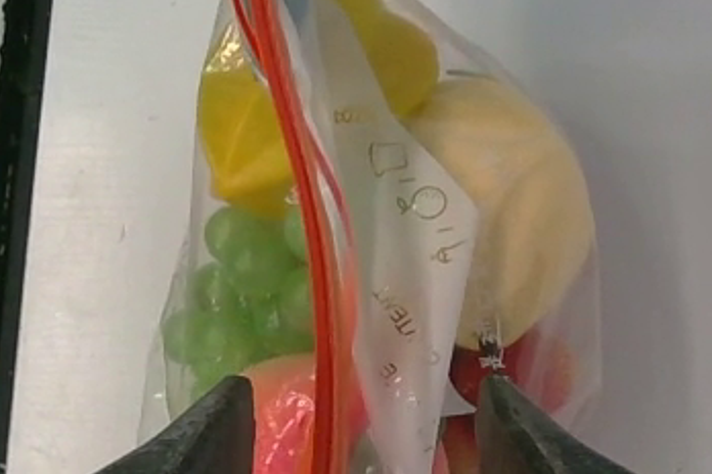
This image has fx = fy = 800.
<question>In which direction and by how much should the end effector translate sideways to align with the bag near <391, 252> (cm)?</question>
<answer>Right 0.7 centimeters.</answer>
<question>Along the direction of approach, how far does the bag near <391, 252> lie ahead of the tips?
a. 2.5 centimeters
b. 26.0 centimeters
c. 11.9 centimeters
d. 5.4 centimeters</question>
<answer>d</answer>
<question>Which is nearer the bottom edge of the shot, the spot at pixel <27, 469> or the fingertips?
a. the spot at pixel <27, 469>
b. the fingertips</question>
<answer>a</answer>
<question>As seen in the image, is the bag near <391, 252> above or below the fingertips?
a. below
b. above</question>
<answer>b</answer>
